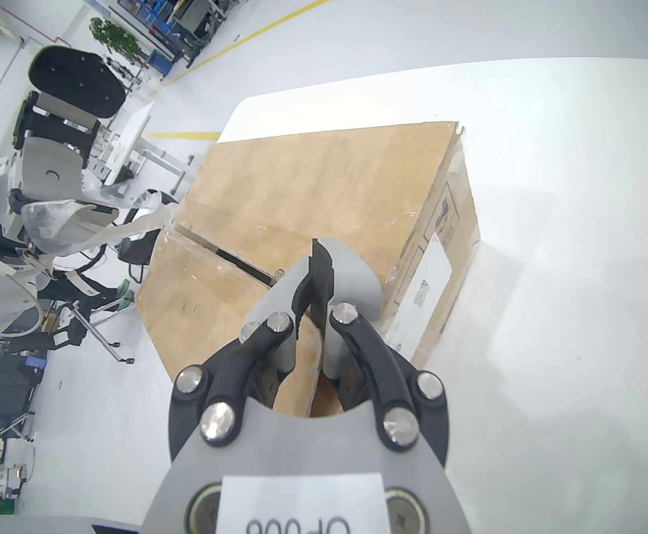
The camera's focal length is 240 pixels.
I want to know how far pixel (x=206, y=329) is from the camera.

18.7 centimetres.

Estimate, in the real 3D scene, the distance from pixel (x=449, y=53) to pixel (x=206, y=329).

156.3 centimetres.

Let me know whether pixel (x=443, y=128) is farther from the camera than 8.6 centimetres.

Yep.

